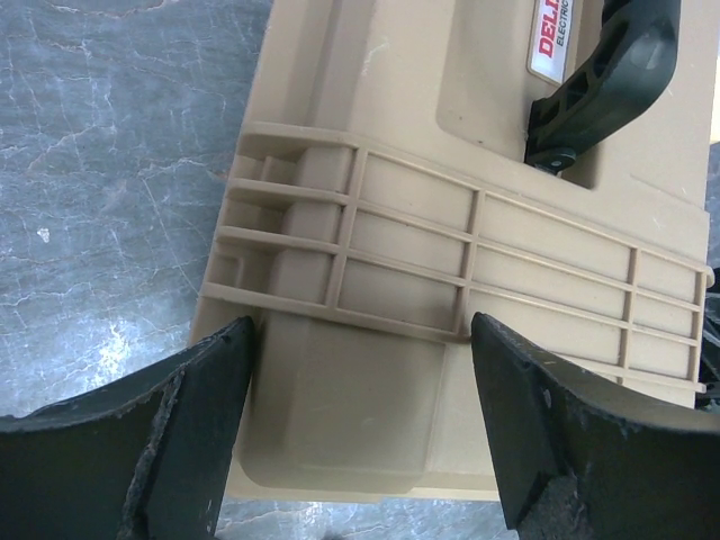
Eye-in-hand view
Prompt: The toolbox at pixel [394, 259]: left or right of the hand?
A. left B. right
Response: B

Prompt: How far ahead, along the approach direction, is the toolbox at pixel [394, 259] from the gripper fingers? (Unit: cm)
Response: 1.6 cm

